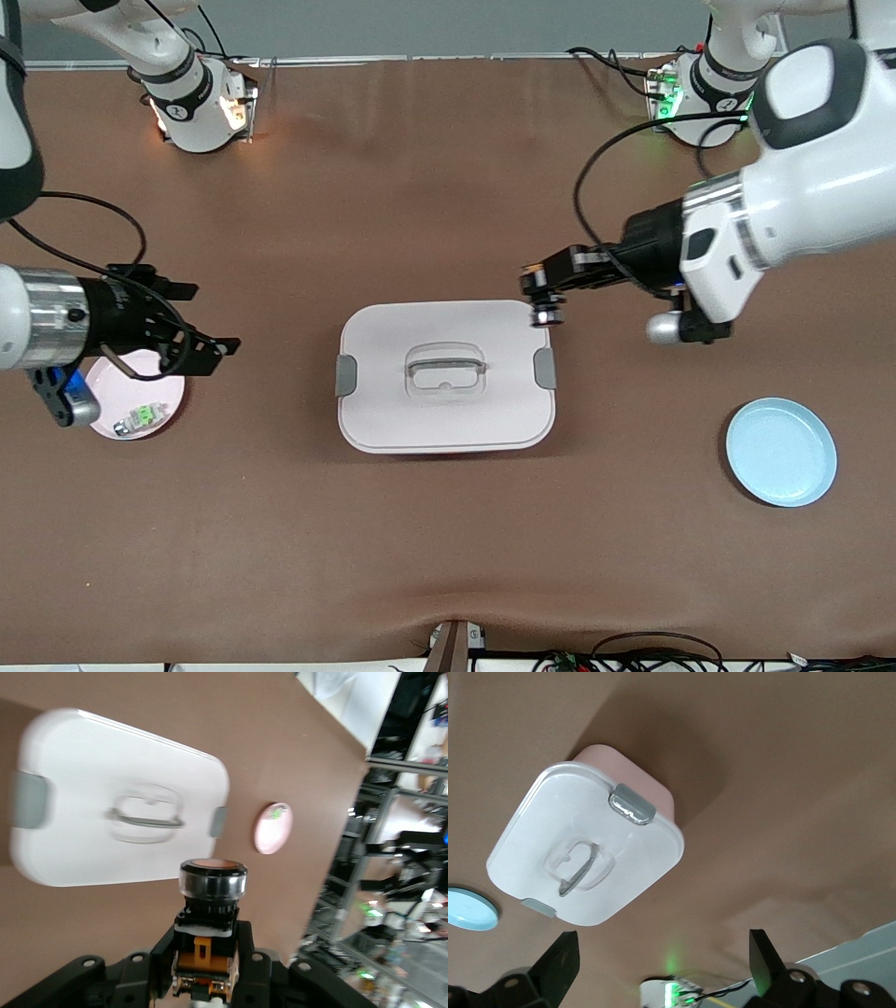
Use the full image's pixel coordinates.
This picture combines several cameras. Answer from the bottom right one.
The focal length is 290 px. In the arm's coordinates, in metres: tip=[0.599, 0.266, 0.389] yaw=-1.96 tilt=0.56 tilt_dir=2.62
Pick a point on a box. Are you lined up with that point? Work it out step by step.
Box: pixel (539, 844)
Spot straight below the gripper: (693, 716)
Gap right in the picture ≈ -0.230 m
Gap up in the picture ≈ -0.151 m
Picture right, in the arm's axes = (cos(yaw), sin(yaw)) = (cos(-1.96), sin(-1.96)) = (-0.379, -0.925)
Picture up, in the arm's axes = (-sin(yaw), cos(yaw)) = (0.925, -0.379)
Move = gap right · picture right + gap up · picture up = -0.230 · (-0.379, -0.925) + (-0.151) · (0.925, -0.379) = (-0.053, 0.270) m
Goal = tip + move = (0.599, 0.266) + (-0.053, 0.270) = (0.546, 0.536) m
Distance to move = √((-0.053)² + 0.270²) = 0.275 m
Lined up (within 0.02 m)? 0.275 ≥ 0.02, so no
